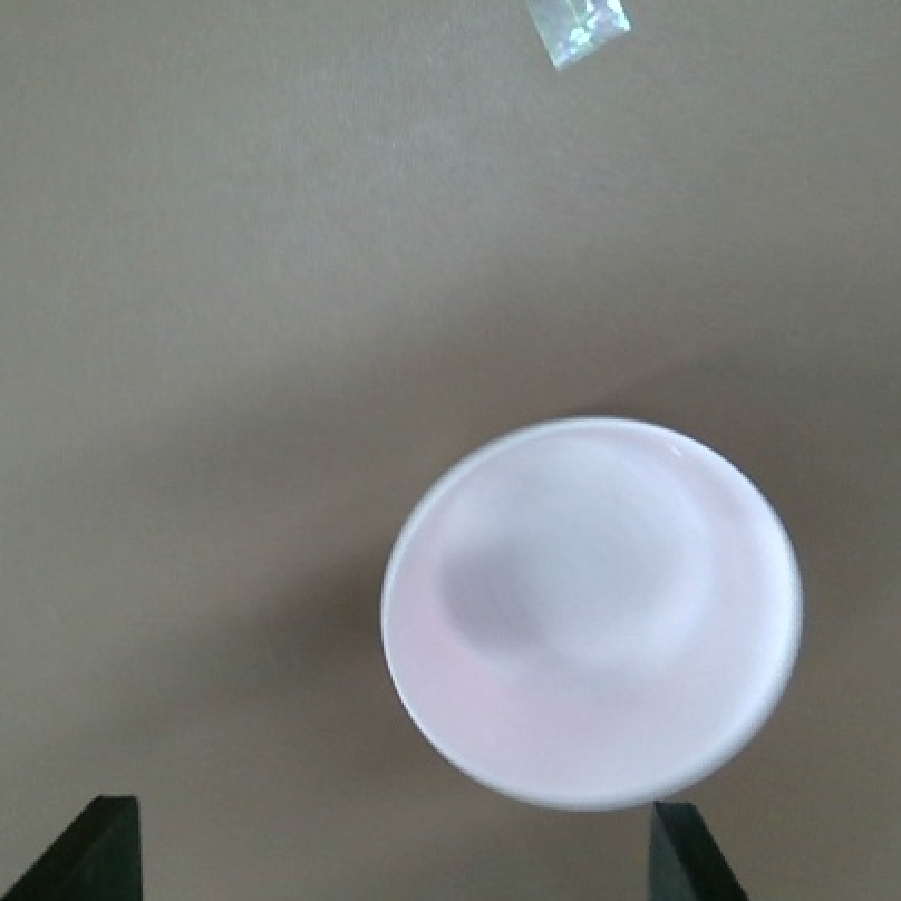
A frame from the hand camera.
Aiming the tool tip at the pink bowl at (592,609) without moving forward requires 5.5cm right and 1.4cm up.
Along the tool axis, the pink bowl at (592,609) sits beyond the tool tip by 11.5cm.
